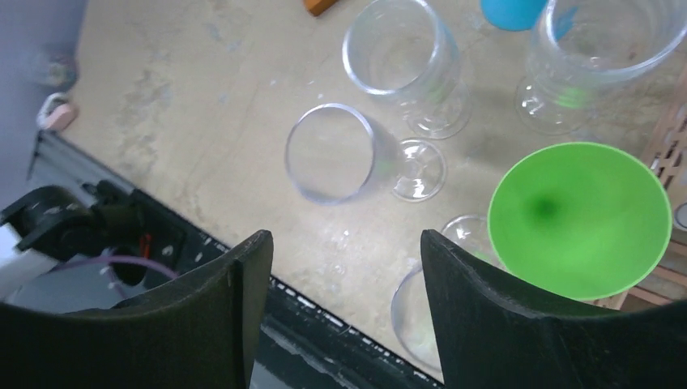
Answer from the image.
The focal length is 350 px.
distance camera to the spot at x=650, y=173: 17 centimeters.
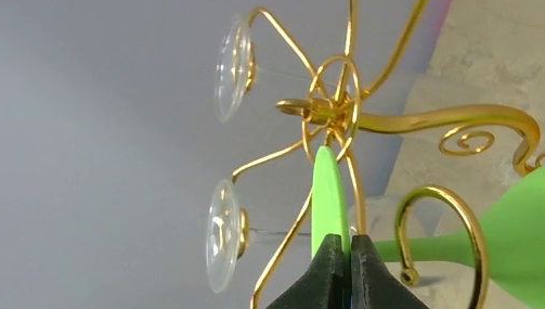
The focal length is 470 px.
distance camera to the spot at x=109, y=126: 63 centimeters.
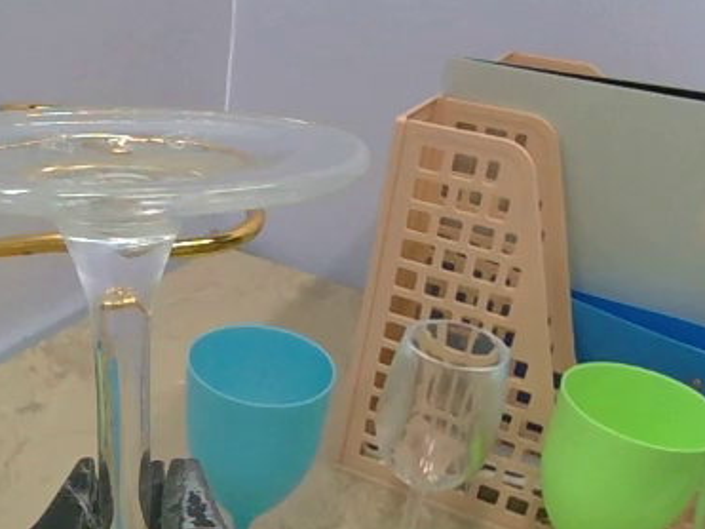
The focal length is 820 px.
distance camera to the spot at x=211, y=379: 46 centimeters.
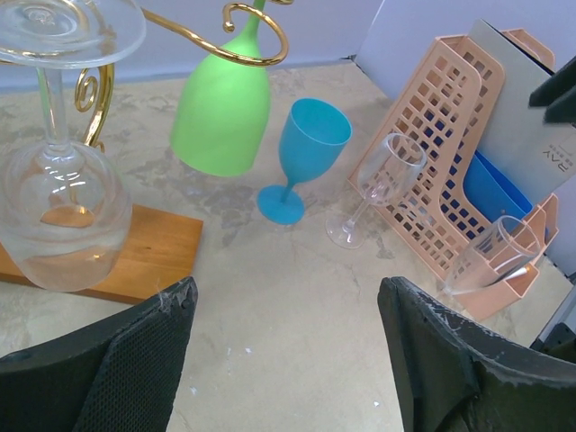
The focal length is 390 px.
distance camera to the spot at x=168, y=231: 48 centimeters.
